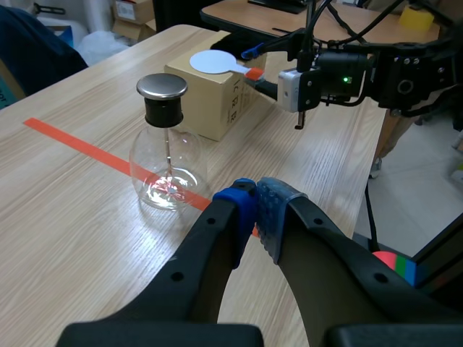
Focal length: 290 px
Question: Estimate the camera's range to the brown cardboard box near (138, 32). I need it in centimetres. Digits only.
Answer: 211.5

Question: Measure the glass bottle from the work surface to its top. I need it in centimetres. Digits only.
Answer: 15.6

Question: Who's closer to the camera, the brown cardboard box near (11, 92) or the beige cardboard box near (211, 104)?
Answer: beige cardboard box

